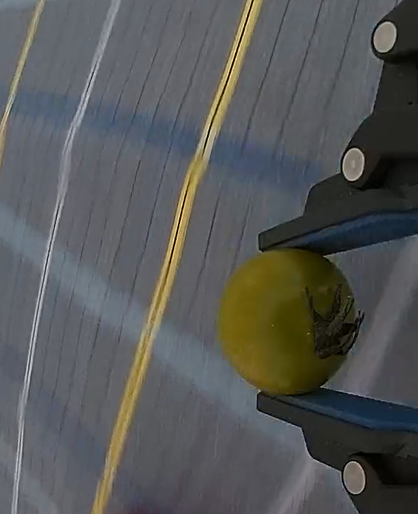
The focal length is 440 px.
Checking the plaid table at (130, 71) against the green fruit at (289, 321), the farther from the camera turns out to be the plaid table.
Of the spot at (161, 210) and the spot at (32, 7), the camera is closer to the spot at (161, 210).
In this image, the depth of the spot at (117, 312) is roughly 24.7 cm.
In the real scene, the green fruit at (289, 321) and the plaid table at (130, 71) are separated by 19.8 cm, point to point.
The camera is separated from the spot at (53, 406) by 29.2 cm.
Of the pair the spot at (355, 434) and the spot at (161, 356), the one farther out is the spot at (161, 356).
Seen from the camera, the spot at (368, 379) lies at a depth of 15.9 cm.
